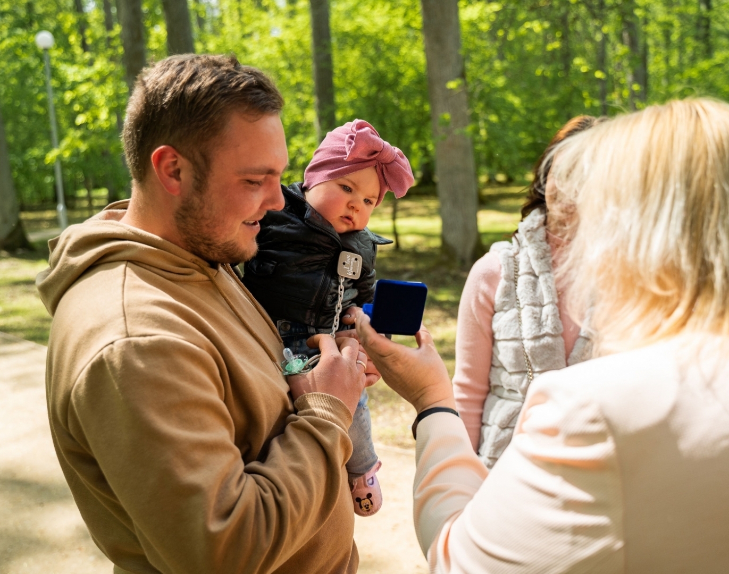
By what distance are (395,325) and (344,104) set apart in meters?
10.3

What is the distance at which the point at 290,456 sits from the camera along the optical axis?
1.52 m

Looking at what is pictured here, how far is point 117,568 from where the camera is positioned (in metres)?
1.68

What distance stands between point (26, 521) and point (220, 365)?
318cm

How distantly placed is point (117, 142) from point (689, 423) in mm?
11896

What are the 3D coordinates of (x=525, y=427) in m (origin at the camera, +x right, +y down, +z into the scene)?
(0.31, 0.27, 1.24)

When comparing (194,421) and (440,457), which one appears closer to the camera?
(194,421)

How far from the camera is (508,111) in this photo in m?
11.0

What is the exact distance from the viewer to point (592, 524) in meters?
1.11

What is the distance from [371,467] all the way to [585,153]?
4.63 feet

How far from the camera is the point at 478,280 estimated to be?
2.66m

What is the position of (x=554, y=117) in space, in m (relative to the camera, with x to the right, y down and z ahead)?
(2.97, -2.64, 10.24)

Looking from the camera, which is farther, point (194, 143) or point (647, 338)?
point (194, 143)

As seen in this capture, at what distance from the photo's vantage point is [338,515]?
1.83m

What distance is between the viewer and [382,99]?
1152 centimetres

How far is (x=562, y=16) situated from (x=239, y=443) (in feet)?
28.6

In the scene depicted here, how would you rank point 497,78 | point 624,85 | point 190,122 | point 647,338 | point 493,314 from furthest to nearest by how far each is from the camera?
point 497,78 → point 624,85 → point 493,314 → point 190,122 → point 647,338

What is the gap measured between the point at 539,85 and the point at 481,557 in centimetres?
1080

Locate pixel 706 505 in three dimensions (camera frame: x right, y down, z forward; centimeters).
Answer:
(56, 36, 108)

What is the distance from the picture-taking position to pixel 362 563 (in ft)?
11.6

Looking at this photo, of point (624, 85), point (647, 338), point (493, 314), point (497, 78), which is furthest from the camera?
point (497, 78)

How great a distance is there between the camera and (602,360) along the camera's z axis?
3.86 feet

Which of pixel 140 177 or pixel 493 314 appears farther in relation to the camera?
pixel 493 314
